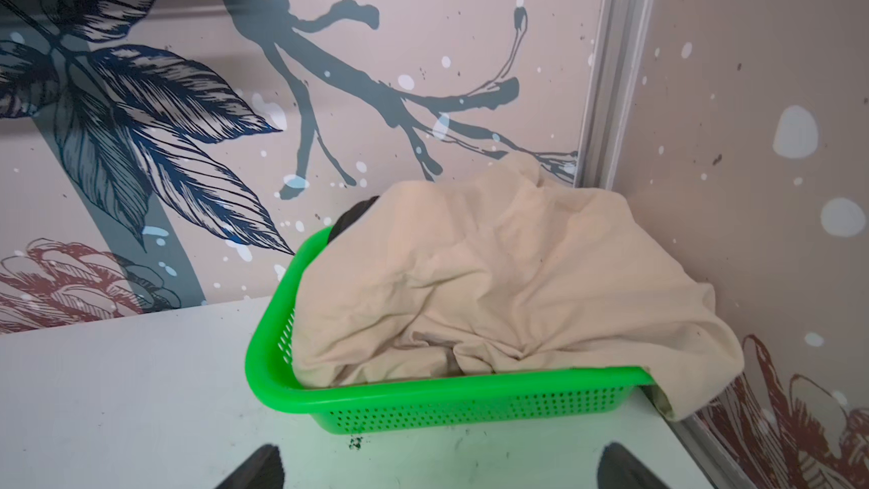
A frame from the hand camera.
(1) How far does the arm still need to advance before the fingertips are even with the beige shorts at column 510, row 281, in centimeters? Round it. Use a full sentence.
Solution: Looking down the gripper's axis, the fingertips are behind the beige shorts by 21 cm.
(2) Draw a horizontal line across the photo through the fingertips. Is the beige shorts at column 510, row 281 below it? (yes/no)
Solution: No.
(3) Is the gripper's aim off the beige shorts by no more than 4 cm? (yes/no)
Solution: no
